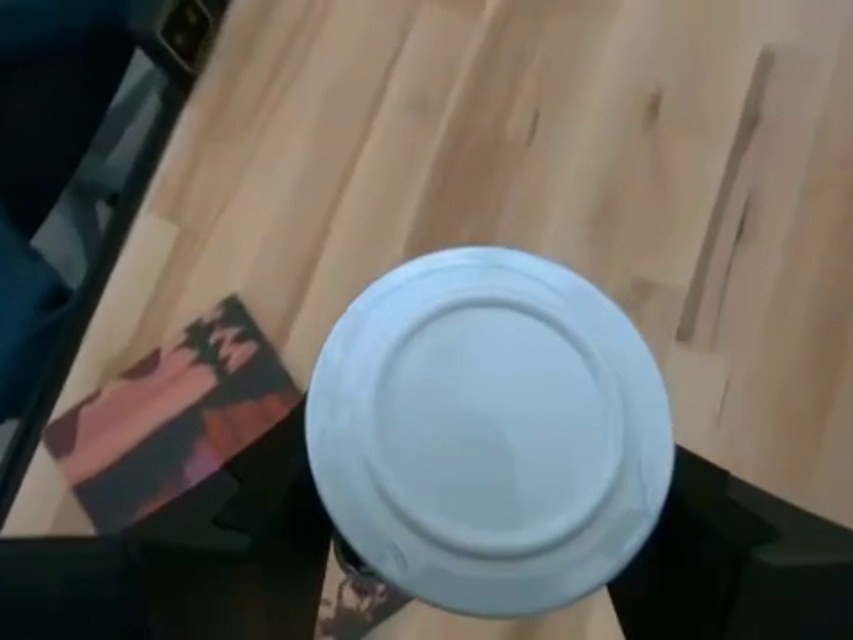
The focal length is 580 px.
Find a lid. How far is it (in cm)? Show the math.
Position in the image: (487, 420)
Opposite edges: (356, 299), (623, 565)
Size in the image = sqrt((623 - 356)^2 + (565 - 299)^2) = 377 px
Real size: about 4.4 cm
Depth = focal length * real size / size in the image = 580 * 4.4 / 377 = 6.8 cm
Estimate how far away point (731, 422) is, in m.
0.32
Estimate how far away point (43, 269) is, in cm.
54.6
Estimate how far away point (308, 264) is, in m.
0.38
